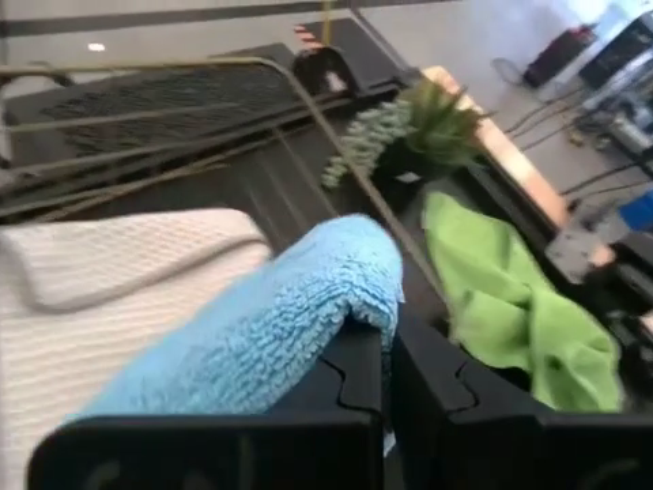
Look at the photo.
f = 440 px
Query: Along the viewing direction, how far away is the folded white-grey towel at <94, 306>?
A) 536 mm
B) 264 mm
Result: B
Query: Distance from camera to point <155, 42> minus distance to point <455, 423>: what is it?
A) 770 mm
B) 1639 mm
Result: B
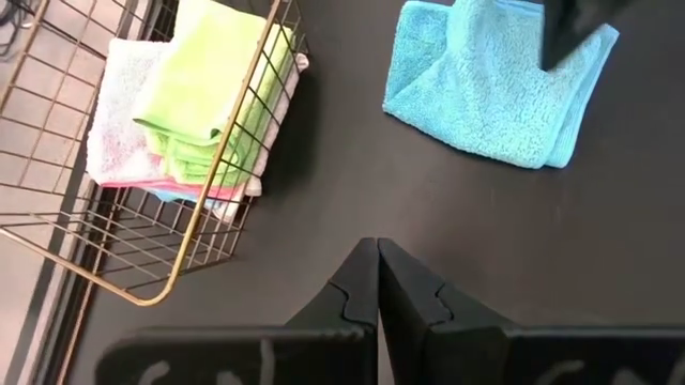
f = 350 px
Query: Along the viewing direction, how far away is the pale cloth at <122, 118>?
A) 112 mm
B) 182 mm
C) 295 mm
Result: C
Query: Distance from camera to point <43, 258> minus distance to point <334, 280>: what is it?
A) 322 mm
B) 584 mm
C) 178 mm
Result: A
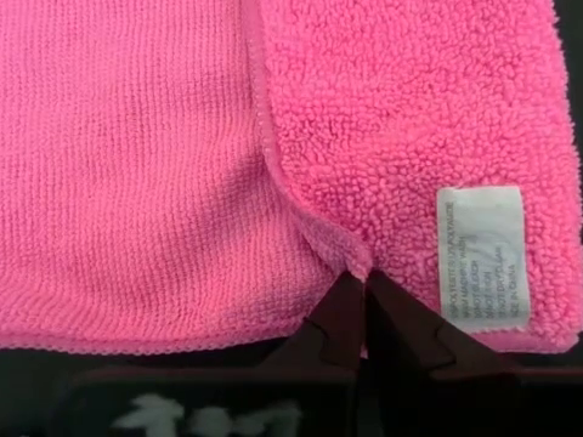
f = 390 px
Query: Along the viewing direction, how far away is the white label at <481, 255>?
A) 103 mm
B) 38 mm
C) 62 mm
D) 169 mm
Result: A
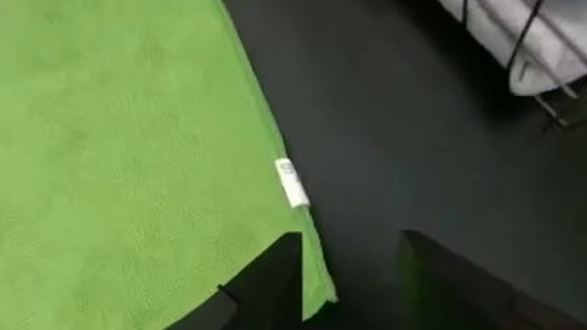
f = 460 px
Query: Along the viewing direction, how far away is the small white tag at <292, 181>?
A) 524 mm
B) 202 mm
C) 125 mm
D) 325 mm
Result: B
